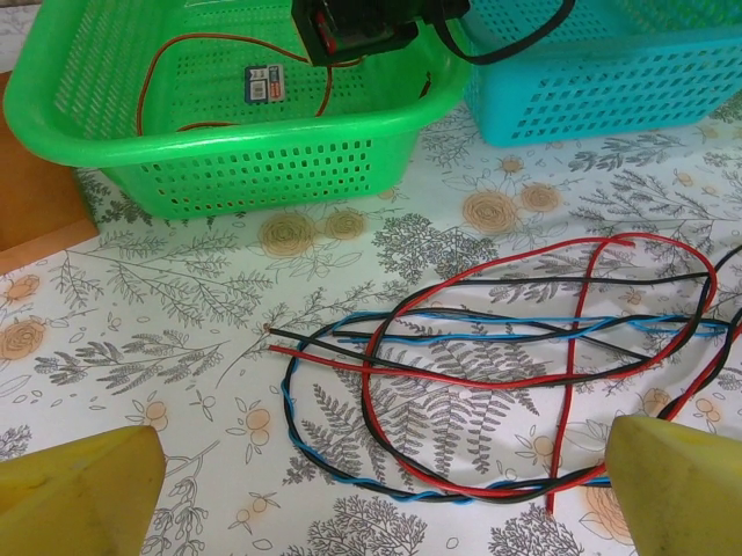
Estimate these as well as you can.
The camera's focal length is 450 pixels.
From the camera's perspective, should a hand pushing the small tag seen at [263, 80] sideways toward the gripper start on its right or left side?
left
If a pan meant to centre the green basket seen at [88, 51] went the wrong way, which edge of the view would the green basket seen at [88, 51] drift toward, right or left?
left
